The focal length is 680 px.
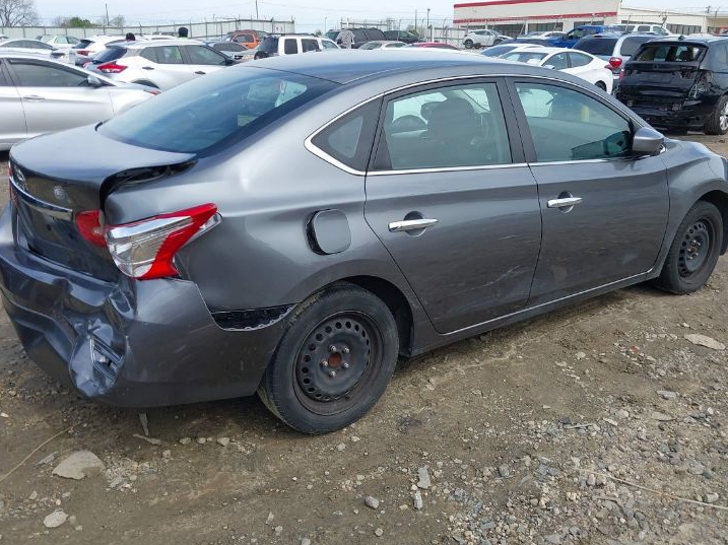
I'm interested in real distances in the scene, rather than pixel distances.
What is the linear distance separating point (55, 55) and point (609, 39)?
14513mm

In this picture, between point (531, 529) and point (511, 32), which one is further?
point (511, 32)

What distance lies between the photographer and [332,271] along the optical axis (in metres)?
2.89

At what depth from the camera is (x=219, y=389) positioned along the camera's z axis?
2827 millimetres

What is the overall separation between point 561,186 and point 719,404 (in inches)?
54.5

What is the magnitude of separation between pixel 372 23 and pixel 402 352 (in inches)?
2126

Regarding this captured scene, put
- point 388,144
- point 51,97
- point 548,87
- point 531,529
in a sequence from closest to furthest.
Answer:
point 531,529
point 388,144
point 548,87
point 51,97

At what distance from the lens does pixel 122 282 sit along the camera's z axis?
2648 millimetres

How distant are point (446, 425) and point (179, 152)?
5.77 feet

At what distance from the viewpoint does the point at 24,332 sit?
3122 mm

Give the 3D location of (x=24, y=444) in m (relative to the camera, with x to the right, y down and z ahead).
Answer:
(-1.51, 0.76, 3.07)

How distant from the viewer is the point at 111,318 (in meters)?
2.67

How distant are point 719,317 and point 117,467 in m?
3.85

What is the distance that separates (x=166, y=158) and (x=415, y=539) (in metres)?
1.79

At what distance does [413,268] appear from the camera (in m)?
3.18

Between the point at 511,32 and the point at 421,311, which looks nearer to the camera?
the point at 421,311

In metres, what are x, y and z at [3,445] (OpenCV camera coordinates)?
(-1.60, 0.76, 3.07)

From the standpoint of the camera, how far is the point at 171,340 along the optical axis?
2620 millimetres

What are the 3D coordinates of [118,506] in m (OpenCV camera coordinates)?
(-0.96, 0.92, 2.71)

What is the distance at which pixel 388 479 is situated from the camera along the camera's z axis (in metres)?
2.90

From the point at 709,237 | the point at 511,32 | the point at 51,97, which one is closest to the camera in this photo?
the point at 709,237

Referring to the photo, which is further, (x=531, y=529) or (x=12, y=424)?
(x=12, y=424)

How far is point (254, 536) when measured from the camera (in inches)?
101
